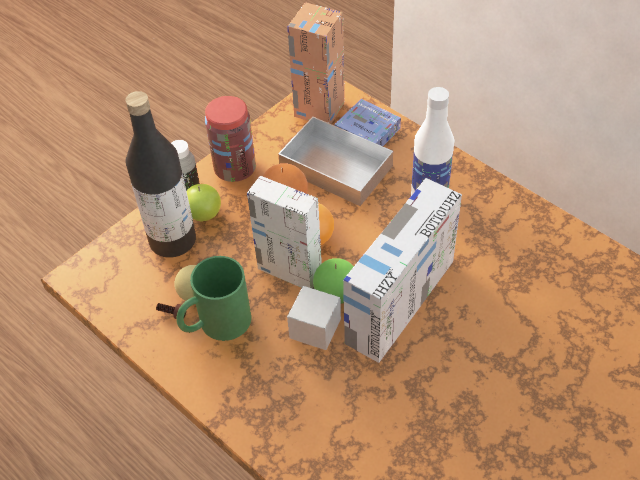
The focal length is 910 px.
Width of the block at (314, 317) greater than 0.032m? yes
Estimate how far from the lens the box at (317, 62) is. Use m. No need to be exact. 1.5
